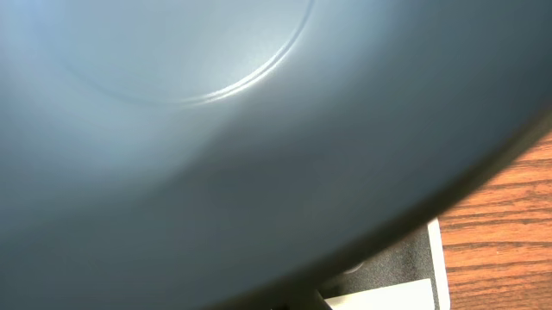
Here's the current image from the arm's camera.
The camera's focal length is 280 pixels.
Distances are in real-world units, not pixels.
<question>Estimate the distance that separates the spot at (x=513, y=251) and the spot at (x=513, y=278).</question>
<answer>0.5 in</answer>
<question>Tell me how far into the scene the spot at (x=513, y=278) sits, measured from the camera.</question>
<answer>4.7 in</answer>
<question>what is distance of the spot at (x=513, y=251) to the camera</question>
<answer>4.8 in</answer>
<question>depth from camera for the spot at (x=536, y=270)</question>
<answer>4.8 in</answer>
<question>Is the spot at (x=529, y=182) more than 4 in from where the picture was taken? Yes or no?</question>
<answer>Yes</answer>
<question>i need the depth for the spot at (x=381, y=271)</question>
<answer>4.0 in</answer>
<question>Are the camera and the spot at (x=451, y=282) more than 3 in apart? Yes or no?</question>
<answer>Yes</answer>
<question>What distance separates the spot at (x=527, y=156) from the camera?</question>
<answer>4.9 in</answer>
